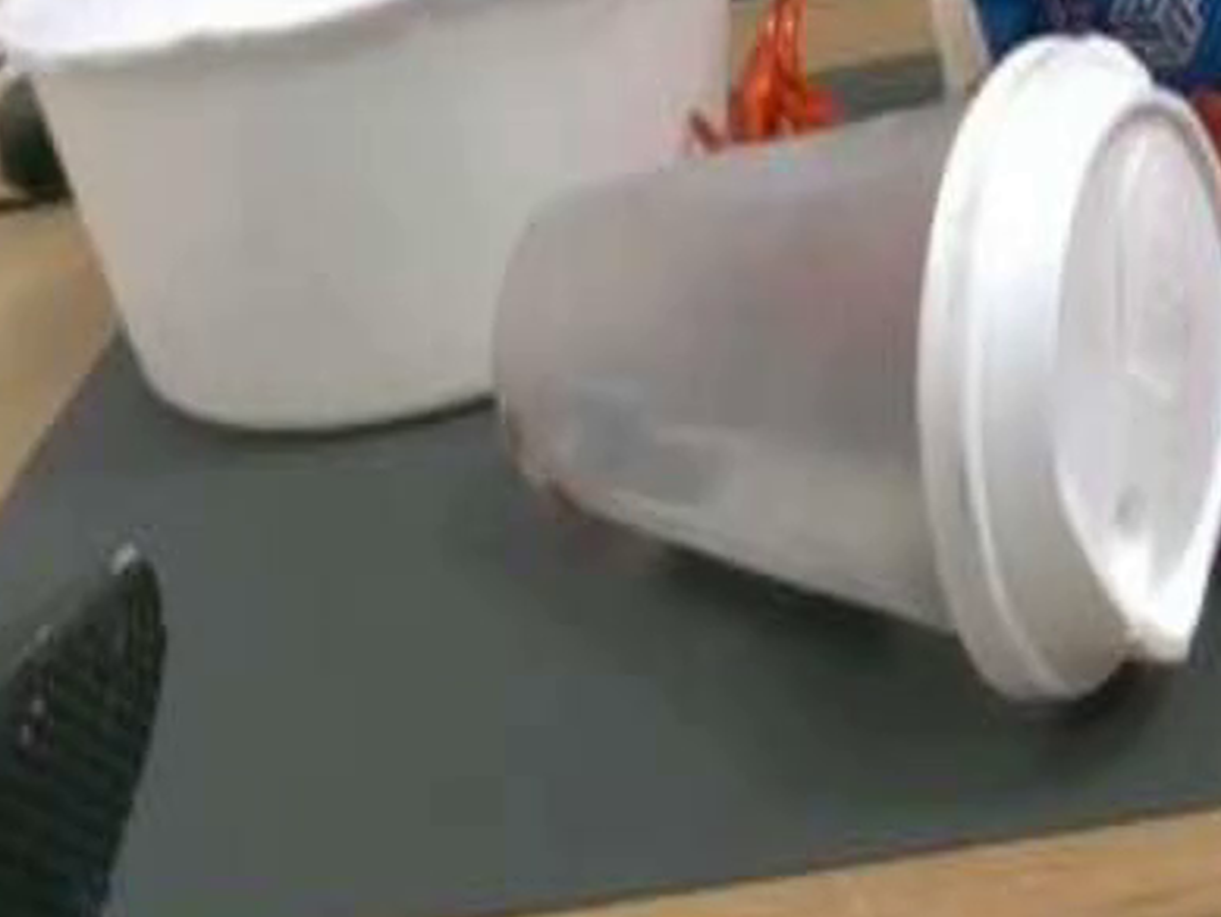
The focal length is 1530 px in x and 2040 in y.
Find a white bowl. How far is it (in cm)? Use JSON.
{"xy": [328, 80], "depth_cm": 37.1}
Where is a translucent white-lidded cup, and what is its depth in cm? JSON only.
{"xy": [902, 362], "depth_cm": 25.0}
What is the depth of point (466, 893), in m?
0.273
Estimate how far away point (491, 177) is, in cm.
39.0
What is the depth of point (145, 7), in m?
0.501
